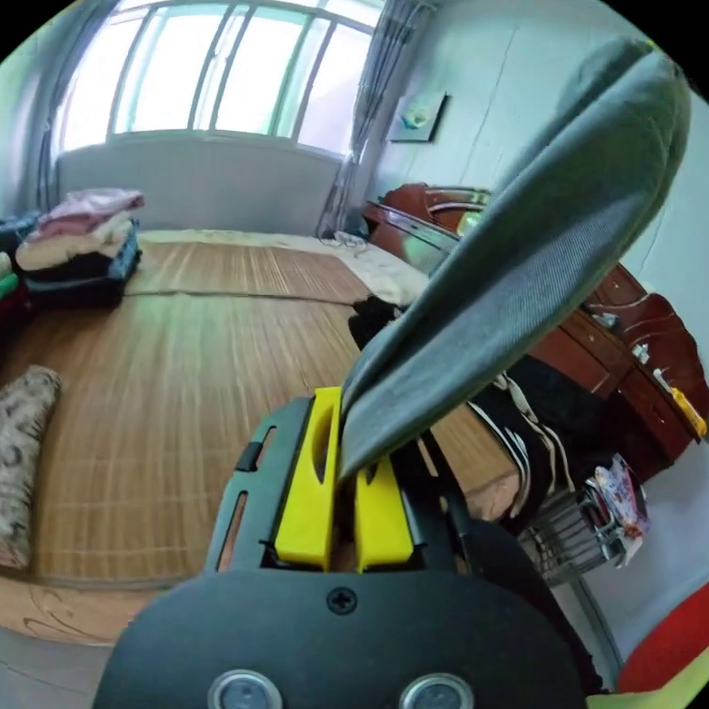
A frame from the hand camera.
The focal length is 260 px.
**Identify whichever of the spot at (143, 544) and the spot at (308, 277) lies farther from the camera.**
the spot at (308, 277)

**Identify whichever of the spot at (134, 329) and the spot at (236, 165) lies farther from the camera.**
the spot at (236, 165)

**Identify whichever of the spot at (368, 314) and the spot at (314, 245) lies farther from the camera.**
the spot at (314, 245)

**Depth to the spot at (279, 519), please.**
2.4 in

